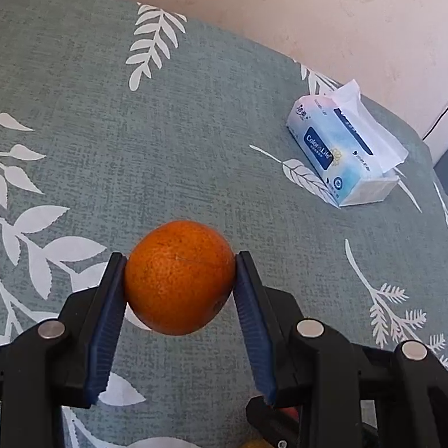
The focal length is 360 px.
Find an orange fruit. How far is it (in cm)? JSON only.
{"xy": [179, 275], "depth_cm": 10.2}
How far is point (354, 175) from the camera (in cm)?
31.2
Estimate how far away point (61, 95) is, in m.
0.295
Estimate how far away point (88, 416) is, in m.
0.146
